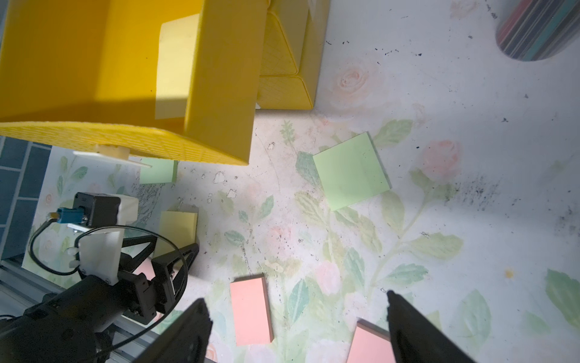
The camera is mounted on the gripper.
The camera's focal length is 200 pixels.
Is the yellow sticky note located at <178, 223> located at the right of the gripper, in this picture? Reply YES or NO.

NO

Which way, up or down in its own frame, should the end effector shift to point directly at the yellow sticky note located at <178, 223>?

down

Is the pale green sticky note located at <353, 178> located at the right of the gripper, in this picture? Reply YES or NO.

YES

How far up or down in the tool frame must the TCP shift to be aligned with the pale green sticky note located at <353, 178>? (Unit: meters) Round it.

down 0.02 m

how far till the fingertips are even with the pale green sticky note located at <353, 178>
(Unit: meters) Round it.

~0.18 m

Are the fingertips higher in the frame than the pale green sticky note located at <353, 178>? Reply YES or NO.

NO

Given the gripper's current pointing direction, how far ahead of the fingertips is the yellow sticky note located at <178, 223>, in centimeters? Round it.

~21 cm

